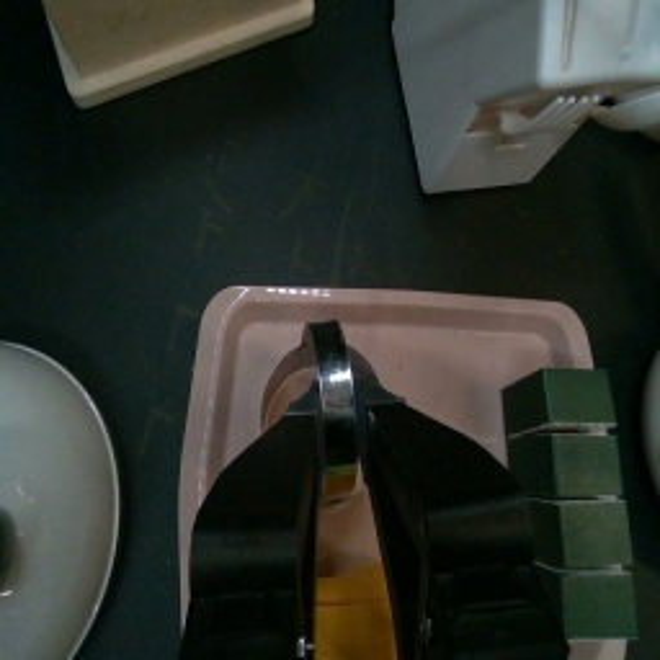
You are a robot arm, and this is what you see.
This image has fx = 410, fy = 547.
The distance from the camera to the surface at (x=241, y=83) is 24.4 cm.
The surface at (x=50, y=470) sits 18.9 cm from the camera.
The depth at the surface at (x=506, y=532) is 7.1 cm.
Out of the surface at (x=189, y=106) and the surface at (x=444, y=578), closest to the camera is the surface at (x=444, y=578).
